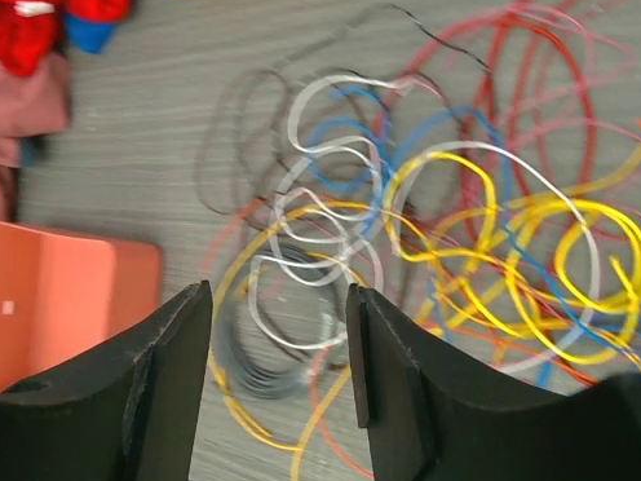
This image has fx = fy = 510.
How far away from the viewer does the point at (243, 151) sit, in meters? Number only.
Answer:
0.423
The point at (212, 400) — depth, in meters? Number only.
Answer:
0.427
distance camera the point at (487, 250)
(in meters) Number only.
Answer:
0.324
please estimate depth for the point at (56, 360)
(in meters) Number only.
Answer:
0.532
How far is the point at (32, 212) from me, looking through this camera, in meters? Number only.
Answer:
0.563
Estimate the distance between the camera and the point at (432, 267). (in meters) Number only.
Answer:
0.342
